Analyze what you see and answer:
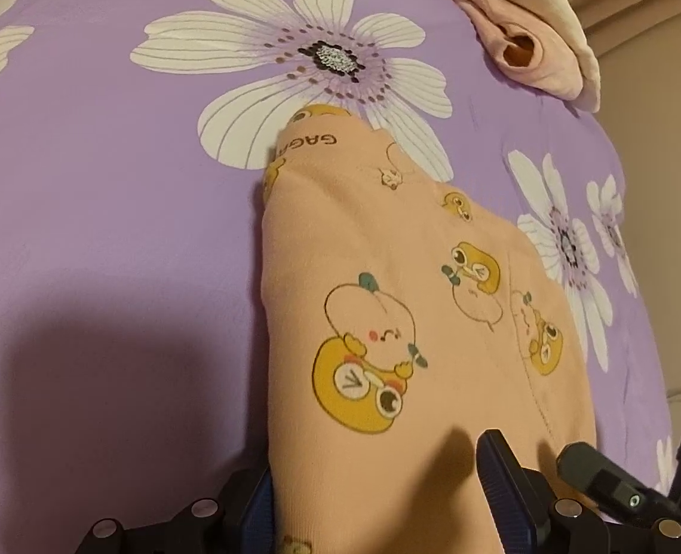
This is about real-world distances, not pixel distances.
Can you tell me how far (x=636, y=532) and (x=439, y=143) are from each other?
26.4 cm

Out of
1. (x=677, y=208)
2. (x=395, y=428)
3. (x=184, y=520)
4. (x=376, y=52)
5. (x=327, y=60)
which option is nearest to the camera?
(x=184, y=520)

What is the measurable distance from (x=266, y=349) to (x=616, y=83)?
152.0 centimetres

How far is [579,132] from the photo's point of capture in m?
0.48

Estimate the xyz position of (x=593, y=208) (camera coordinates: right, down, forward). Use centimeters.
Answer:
(41.3, -13.4, 50.7)

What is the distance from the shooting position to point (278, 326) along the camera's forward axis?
4.10 inches

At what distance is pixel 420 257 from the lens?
14.6 cm

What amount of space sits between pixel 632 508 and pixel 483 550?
0.219 ft

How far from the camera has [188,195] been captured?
12.8cm

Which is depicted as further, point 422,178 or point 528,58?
point 528,58

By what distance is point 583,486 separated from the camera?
106mm

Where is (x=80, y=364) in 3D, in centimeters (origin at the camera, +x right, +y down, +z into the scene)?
(-7.8, 2.1, 8.7)

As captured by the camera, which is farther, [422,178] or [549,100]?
[549,100]

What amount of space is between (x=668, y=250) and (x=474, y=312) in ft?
3.53

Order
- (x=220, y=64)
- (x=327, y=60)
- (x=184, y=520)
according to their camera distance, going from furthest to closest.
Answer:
(x=327, y=60) → (x=220, y=64) → (x=184, y=520)

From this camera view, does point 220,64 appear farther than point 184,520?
Yes

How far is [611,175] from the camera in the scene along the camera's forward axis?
0.55 m

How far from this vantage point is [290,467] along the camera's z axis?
0.09 meters

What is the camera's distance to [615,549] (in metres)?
0.05

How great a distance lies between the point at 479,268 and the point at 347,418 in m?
0.11

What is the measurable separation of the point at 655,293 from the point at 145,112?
1175 millimetres

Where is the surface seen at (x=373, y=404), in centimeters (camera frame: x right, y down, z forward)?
(0.9, 3.7, 10.1)

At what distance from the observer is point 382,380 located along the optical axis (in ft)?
0.35
